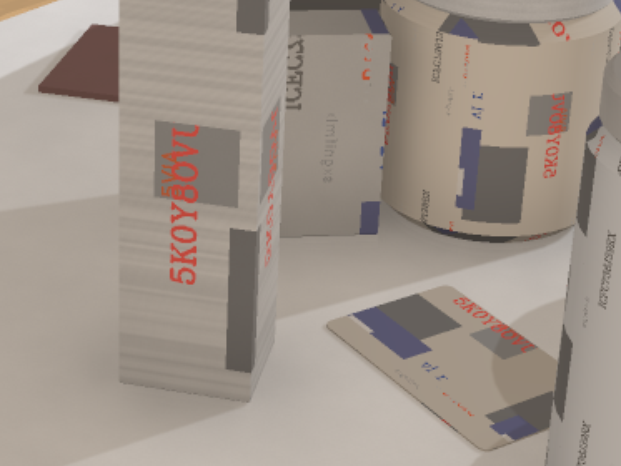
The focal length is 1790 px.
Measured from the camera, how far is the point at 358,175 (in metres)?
0.66

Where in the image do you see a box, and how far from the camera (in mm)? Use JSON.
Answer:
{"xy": [202, 85], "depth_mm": 517}

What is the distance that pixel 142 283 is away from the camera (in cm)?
55.2

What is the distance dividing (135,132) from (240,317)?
0.07m

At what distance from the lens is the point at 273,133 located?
54.3 centimetres

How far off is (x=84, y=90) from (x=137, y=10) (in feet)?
0.85

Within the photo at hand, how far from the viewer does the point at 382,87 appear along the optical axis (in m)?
0.64

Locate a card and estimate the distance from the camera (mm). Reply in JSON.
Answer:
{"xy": [458, 363], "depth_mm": 591}

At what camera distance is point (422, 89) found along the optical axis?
644mm

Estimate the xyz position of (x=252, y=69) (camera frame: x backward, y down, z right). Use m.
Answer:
(-0.511, -0.047, -0.017)

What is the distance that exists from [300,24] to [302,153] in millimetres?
47

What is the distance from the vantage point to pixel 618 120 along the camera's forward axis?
1.443 feet

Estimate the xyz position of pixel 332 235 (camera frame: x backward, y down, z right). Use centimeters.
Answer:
(-66.6, 0.1, 0.8)

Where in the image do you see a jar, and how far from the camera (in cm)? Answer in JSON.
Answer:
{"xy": [495, 72], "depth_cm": 62.9}

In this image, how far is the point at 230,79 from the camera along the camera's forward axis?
20.24 inches

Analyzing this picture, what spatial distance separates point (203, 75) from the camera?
51.5cm
